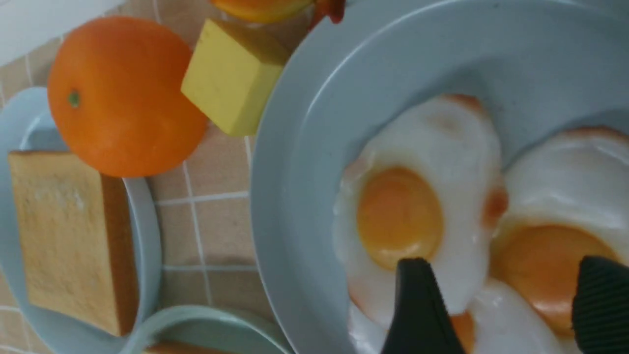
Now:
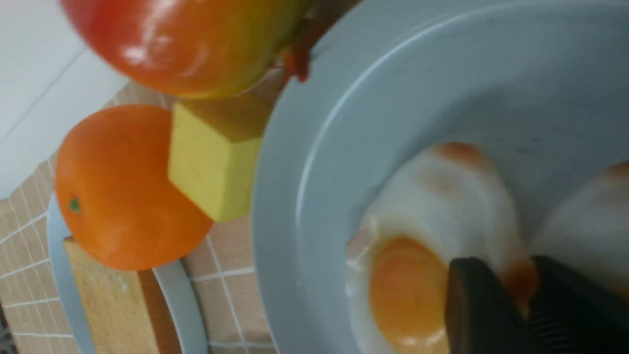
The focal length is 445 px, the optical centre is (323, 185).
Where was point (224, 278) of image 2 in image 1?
[194, 203]
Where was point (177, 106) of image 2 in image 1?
[208, 22]
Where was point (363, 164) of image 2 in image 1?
[364, 104]
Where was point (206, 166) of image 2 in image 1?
[226, 80]
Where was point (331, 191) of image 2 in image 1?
[330, 125]
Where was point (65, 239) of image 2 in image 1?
[12, 152]
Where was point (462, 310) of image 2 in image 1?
on the gripper
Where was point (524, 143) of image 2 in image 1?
[503, 99]
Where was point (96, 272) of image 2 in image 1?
[45, 188]
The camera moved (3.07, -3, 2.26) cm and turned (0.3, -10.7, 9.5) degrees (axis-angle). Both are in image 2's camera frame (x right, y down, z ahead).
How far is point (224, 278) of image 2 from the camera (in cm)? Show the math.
Match in image 1: (194, 203)
Lens distortion: small
Corrected for the turn = (194, 203) rotated by (-0.3, 10.7, -9.5) degrees = (285, 218)
Parallax in x = 285 − 224 = 61 px
Pixels from centre = 285 − 323 = -38 px
Depth = (focal length × move right − pixels from centre × move ahead) ÷ parallax = (445 × 3.07 − (-38) × 2.26) ÷ 61 = (1366.15 − (-85.88)) ÷ 61 = 1452.03 ÷ 61 = 23.8 cm
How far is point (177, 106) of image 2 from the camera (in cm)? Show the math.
Match in image 1: (208, 22)
Lens distortion: small
Corrected for the turn = (208, 22) rotated by (-0.3, 10.7, -9.5) degrees = (269, 44)
Parallax in x = 269 − 177 = 92 px
Pixels from centre = 269 − 323 = -54 px
Depth = (focal length × move right − pixels from centre × move ahead) ÷ parallax = (445 × 3.07 − (-54) × 2.26) ÷ 92 = (1366.15 − (-122.04)) ÷ 92 = 1488.19 ÷ 92 = 16.2 cm
